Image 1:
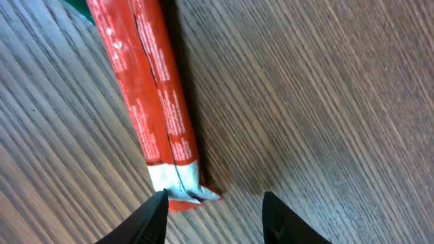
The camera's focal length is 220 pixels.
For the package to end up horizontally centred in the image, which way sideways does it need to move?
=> right
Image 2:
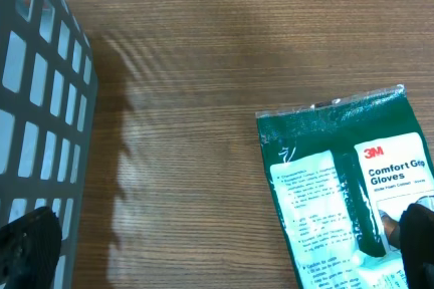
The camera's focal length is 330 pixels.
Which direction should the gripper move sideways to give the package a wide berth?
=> left
